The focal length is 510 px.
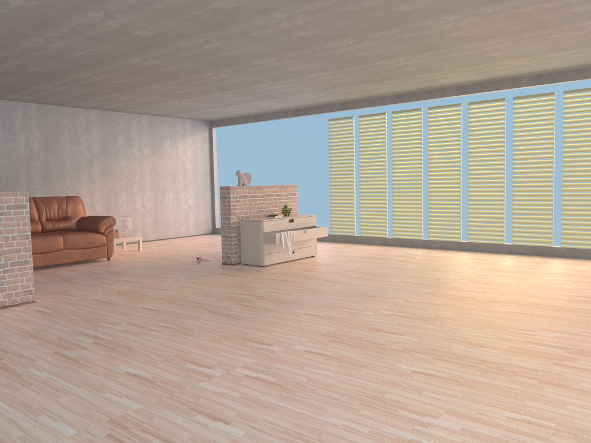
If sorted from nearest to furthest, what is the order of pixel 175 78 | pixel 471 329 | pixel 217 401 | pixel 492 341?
pixel 217 401, pixel 492 341, pixel 471 329, pixel 175 78

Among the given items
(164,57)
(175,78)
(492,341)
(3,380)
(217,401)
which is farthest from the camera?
(175,78)

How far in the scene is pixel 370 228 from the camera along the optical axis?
29.0ft

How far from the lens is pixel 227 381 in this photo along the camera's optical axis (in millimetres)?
2800

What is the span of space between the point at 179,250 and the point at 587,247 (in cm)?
605

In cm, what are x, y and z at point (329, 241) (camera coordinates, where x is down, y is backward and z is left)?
(37, -933, -63)

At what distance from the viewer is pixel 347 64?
19.9 feet

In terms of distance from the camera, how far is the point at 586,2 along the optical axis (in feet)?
13.4

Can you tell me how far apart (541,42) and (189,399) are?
4.93 meters

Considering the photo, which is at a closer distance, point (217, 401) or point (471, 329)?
point (217, 401)

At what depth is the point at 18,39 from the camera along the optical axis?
4770 mm

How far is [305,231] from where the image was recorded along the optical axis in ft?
22.8

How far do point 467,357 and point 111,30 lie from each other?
156 inches

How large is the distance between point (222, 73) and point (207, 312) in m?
3.35

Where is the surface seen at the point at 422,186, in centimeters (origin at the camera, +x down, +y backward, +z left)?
(-56, -817, -202)

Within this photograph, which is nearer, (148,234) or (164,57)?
(164,57)

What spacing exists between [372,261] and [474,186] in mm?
2039

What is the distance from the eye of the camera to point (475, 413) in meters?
2.35

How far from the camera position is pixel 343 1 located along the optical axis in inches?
156

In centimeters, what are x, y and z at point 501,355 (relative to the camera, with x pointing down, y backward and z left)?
(82, -312, -125)

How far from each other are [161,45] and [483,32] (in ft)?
10.3

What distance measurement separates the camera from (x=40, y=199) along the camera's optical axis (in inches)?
297

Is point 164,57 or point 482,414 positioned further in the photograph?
point 164,57
